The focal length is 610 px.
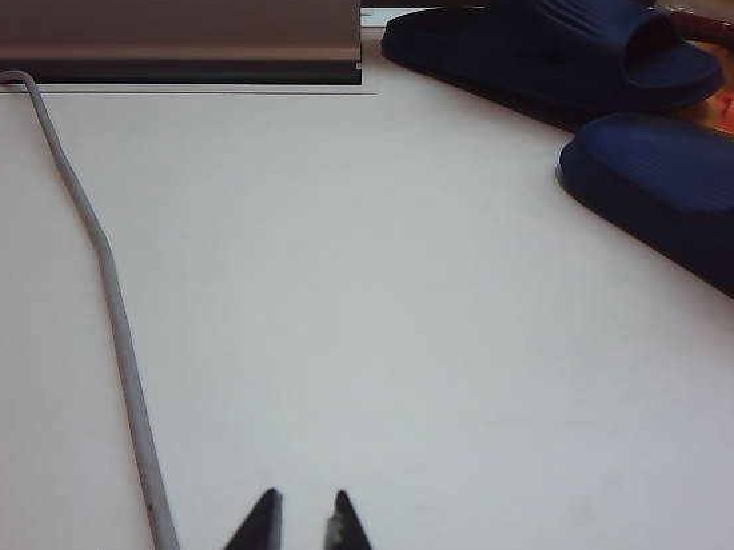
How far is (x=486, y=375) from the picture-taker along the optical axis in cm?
25.5

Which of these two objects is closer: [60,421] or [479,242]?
[60,421]

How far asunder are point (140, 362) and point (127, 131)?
0.748 feet

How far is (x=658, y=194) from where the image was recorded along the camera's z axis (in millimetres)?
316

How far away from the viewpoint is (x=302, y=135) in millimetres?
422

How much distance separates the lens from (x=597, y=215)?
34.8cm

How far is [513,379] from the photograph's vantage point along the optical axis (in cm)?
25.3

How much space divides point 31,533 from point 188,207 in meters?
0.195

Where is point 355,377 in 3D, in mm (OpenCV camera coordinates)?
(-5, 43, 253)

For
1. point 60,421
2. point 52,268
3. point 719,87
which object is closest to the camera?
point 60,421

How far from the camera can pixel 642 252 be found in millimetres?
321

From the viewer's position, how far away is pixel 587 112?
413 millimetres

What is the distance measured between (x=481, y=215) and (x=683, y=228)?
0.334ft

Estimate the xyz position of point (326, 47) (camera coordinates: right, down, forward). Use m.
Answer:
(-0.037, -0.208, 0.553)

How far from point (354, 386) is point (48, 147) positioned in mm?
293

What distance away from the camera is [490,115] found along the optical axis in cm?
44.9

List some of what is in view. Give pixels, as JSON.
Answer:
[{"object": "grey cable", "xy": [115, 310]}]

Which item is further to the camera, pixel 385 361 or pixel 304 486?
pixel 385 361
